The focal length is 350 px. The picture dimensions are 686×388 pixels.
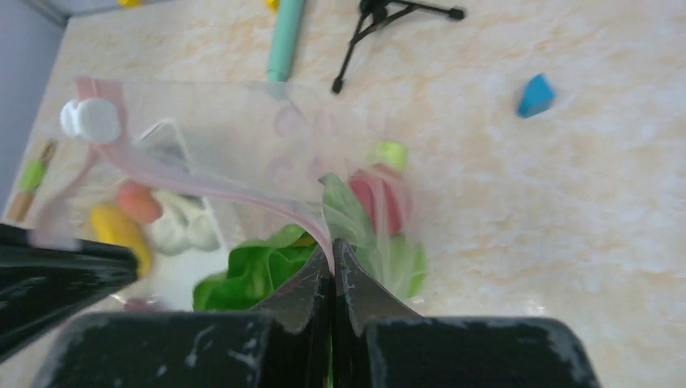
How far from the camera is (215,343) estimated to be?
31 millimetres

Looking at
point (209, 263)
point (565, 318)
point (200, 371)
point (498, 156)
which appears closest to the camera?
point (200, 371)

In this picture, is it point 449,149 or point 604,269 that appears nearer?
point 604,269

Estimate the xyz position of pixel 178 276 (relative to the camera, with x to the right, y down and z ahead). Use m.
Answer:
(-0.225, 0.109, 0.475)

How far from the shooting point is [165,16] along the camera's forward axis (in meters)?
0.637

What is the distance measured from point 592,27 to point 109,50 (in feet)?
2.572

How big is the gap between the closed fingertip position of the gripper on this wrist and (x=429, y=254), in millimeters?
272

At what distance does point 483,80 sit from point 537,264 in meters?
0.229

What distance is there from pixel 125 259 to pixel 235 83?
0.426 meters

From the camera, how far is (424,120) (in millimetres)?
442

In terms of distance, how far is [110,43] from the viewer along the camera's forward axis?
662 millimetres

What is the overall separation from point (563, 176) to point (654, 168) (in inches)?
3.33

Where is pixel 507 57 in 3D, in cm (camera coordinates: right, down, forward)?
(20.5, -17.3, 43.3)

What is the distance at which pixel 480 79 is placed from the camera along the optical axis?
43.5 centimetres

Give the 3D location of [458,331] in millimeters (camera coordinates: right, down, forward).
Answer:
(11, 13, 33)

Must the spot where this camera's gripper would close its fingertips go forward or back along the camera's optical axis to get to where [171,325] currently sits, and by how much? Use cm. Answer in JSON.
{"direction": "back", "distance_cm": 11.7}

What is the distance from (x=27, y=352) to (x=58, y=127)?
1.258 ft

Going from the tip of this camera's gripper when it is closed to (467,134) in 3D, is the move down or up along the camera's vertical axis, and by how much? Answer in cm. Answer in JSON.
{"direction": "up", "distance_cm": 9.5}

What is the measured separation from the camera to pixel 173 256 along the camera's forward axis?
480mm

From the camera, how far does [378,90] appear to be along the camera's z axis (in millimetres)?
471

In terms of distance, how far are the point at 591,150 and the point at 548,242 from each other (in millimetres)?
114

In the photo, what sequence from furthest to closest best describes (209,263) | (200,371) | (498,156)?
(209,263), (498,156), (200,371)

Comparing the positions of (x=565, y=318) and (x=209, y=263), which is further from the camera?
(x=209, y=263)

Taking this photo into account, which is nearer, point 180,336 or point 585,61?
point 180,336

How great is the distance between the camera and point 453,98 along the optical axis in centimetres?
43.9

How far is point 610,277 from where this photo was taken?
1.124 ft

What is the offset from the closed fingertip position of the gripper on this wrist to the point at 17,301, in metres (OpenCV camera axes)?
(-0.139, 0.026, 0.002)
